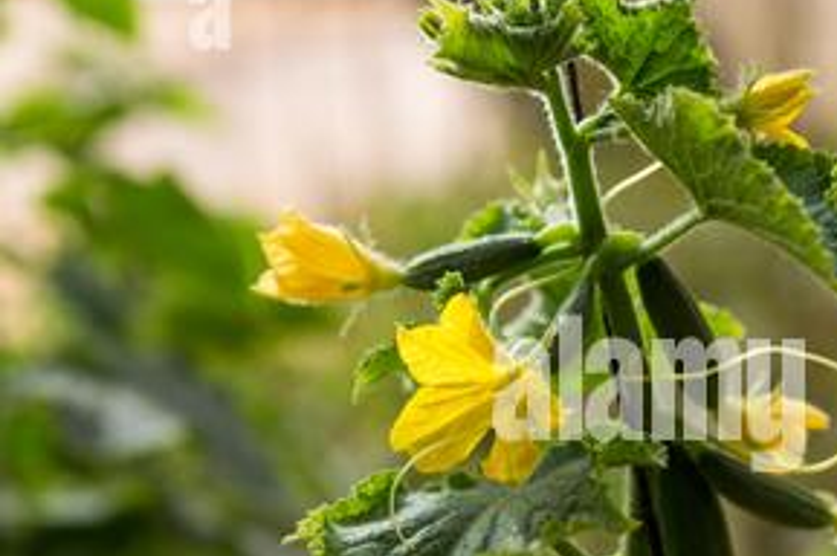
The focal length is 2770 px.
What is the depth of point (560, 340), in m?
0.806
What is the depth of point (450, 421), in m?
0.784
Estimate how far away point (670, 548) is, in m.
0.819
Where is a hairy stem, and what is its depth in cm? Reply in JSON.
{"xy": [644, 537], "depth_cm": 83.0}
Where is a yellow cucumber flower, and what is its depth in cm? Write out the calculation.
Location: (470, 398)
Edge pixels: (424, 325), (519, 482)
Apparent size = √((519 - 424)² + (482 - 325)²) = 184 px
Real size ≈ 5.1 cm
Depth = focal length × real size / apparent size = 2770 × 5.1 / 184 = 76.8 cm
